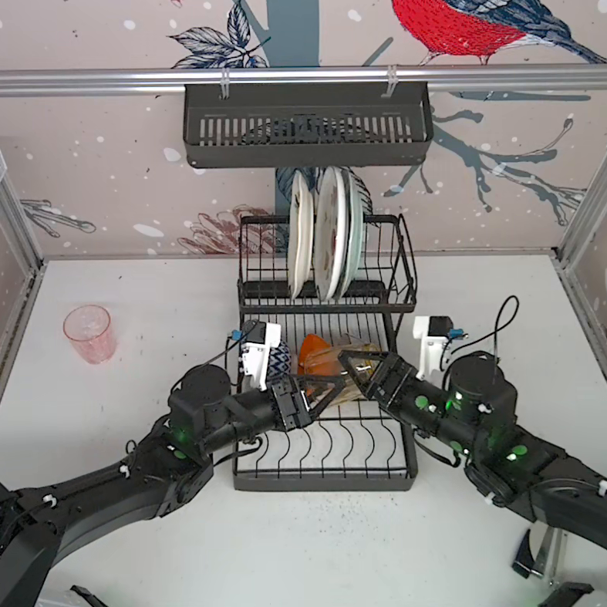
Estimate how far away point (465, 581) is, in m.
0.81
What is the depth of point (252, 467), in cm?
90.5
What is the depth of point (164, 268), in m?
1.23
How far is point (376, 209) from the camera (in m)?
1.20
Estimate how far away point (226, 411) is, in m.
0.64
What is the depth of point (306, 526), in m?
0.87
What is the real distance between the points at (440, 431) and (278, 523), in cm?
33.5
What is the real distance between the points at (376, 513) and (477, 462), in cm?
30.1
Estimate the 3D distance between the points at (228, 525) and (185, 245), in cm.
62.7
